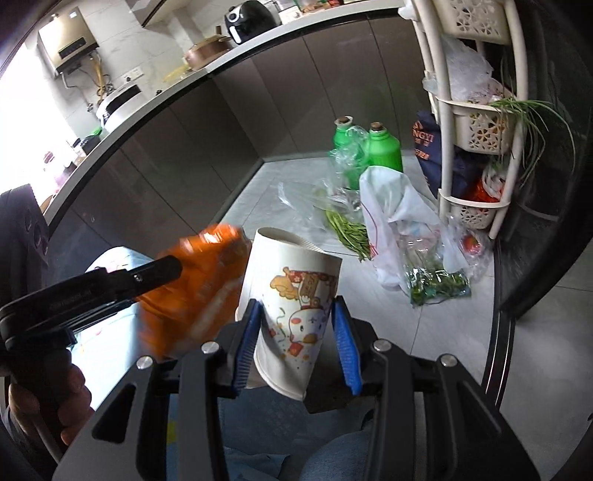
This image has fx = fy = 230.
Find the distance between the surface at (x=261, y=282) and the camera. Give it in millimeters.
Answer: 112 mm
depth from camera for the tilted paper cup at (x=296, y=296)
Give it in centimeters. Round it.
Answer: 10 cm
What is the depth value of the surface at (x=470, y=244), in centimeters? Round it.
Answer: 58 cm
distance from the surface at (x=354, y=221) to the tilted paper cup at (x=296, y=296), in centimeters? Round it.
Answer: 76 cm
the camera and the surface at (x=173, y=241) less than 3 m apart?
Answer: Yep
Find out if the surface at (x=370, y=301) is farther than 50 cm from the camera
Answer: Yep
